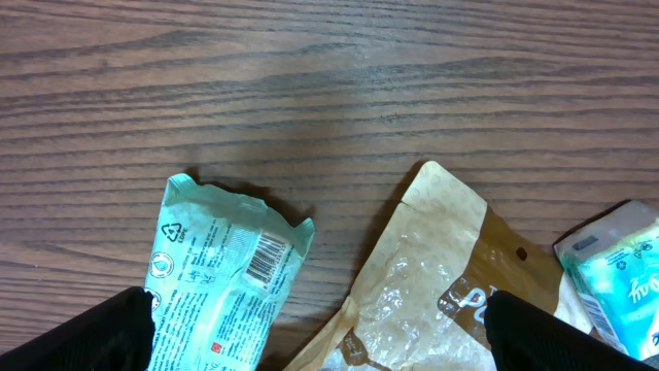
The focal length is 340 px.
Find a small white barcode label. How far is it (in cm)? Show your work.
Position in the image: (273, 245)
Endpoints: (254, 254), (278, 266)
Span in pixels = √((278 − 254)² + (266 − 254)²) = 27 px
Physical span ≈ 1.4 cm
Depth = focal length × physical span ÷ span in pixels = 340 × 1.4 ÷ 27 = 17.6 cm
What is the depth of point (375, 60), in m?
0.169
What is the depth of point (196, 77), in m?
0.170
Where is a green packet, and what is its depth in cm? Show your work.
Position in the image: (230, 248)
Endpoints: (150, 266), (280, 310)
Span in pixels = √((280 − 150)² + (310 − 266)²) = 137 px
Physical span ≈ 6.9 cm
Depth = focal length × physical span ÷ span in pixels = 340 × 6.9 ÷ 137 = 17.1 cm
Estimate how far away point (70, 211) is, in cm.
18.5
